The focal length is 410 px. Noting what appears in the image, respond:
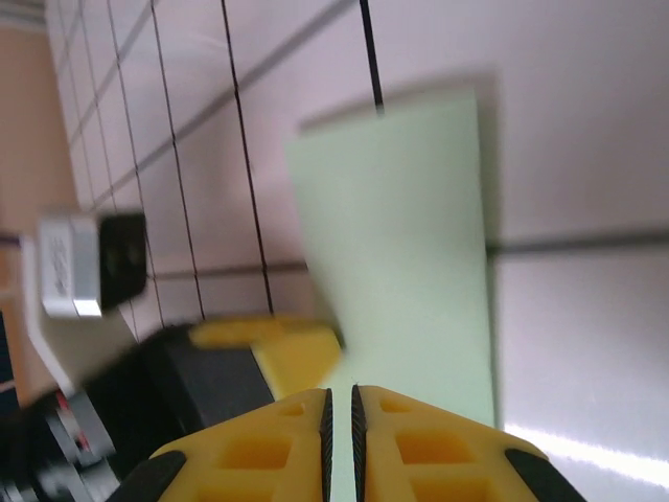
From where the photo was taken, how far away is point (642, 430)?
0.103 metres

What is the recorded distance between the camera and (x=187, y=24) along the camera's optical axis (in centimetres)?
26.0

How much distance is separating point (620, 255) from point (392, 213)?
74mm

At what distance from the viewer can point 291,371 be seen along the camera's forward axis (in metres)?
0.165

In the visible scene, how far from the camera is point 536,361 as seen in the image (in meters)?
0.121

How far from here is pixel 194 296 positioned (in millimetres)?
314

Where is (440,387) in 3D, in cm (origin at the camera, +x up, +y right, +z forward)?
(-4.8, 3.9, 14.9)

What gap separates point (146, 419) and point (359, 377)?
0.290 ft

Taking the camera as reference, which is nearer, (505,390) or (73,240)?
(505,390)

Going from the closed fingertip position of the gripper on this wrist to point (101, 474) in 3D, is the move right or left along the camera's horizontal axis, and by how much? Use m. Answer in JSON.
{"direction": "left", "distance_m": 0.086}

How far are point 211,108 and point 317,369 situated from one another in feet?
0.561

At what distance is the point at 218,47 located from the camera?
23.4cm

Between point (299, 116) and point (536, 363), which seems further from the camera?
point (299, 116)

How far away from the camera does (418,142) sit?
141 mm

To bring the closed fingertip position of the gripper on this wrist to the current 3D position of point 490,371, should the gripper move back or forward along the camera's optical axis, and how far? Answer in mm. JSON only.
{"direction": "forward", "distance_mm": 40}

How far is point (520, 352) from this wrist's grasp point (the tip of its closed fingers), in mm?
63

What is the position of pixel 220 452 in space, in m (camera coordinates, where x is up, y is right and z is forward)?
(-0.031, -0.018, 0.065)

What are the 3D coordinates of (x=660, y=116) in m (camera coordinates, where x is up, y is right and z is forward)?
(0.031, 0.073, 0.092)

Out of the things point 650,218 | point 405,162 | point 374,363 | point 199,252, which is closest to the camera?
point 650,218

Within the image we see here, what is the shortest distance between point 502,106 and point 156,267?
1.099 ft

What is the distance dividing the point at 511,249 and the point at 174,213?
0.269m

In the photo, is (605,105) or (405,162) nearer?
(605,105)

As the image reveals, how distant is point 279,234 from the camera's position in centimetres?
21.4

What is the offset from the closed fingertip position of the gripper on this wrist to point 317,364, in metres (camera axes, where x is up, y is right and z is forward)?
(-0.012, -0.009, 0.082)

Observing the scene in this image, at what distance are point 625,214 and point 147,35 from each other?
33.9 cm

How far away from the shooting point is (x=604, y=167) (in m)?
0.101

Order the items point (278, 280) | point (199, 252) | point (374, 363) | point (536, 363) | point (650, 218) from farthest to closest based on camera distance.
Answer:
point (199, 252)
point (278, 280)
point (374, 363)
point (536, 363)
point (650, 218)
